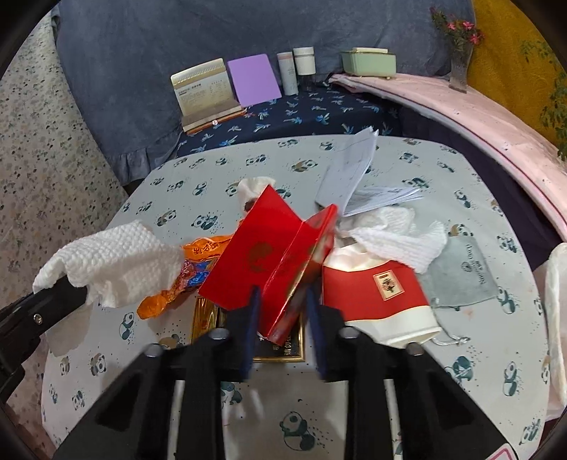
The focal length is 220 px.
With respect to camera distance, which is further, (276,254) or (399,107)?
(399,107)

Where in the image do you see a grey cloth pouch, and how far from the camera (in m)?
(465, 272), 0.151 m

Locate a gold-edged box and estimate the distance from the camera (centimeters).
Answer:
[289,349], 14.1 centimeters

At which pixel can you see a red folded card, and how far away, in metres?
(273,262), 0.158 metres

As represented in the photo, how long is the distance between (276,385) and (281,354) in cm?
2.6

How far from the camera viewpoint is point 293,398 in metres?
0.125

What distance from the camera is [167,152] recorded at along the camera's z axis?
2.381 feet

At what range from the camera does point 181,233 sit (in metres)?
0.258

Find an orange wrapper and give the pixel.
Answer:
(184,279)

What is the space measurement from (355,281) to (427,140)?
663 millimetres

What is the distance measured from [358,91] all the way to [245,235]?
778 mm

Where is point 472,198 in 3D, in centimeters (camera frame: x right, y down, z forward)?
(25.2, -5.4, 21.3)

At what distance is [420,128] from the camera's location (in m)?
0.546

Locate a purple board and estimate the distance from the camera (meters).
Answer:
(253, 79), 0.664 meters

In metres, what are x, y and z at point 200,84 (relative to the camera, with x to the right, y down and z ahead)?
(-0.308, -0.559, 0.608)

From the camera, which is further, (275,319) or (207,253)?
(207,253)

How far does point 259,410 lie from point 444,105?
2.059 ft

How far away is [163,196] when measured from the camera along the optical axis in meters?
0.334

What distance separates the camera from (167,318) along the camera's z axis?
0.594 feet

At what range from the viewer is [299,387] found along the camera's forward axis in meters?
0.129

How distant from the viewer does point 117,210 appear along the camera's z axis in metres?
0.589

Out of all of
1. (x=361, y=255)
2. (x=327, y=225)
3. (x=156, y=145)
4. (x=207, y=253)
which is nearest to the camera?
(x=327, y=225)

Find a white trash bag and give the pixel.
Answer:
(556, 301)
